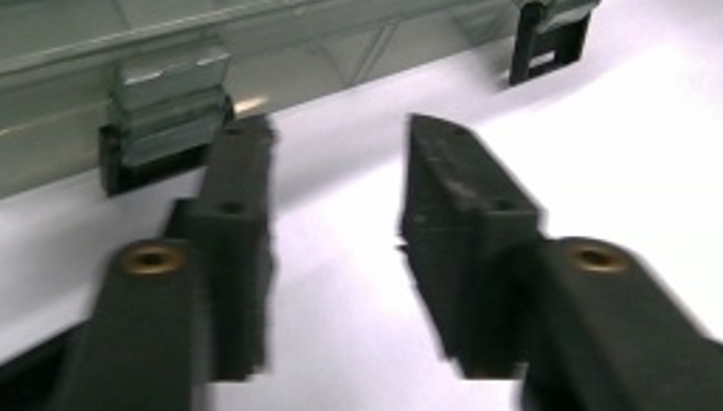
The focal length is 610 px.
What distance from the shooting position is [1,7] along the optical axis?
0.14m

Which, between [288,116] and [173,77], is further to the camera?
[288,116]

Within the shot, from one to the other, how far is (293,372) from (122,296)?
0.235 feet

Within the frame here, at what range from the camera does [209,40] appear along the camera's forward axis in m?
0.11

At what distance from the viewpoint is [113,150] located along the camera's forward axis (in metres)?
0.12

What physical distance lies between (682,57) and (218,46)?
0.19m

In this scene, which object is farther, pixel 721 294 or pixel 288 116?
pixel 721 294

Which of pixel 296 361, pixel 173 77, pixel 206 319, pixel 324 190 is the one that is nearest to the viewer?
pixel 206 319

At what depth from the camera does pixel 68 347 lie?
0.215ft

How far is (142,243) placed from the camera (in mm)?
74

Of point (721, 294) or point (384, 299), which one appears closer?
point (384, 299)

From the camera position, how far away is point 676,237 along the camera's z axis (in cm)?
18.8

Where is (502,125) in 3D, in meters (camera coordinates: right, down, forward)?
(0.041, -0.024, 0.184)

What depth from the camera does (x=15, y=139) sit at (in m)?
0.11

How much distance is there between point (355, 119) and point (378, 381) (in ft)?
0.23

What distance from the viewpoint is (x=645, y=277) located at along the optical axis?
0.07m

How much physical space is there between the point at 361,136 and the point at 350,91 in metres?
0.01

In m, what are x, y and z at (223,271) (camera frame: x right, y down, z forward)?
(-0.017, 0.008, 0.076)

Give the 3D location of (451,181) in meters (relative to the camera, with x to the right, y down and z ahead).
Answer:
(0.012, -0.003, 0.087)

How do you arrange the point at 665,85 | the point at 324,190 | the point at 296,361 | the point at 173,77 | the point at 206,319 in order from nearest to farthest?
the point at 206,319 → the point at 173,77 → the point at 296,361 → the point at 324,190 → the point at 665,85

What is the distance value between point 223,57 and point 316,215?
0.170 ft

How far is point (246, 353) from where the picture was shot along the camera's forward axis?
7.9 cm

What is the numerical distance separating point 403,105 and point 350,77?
18 millimetres
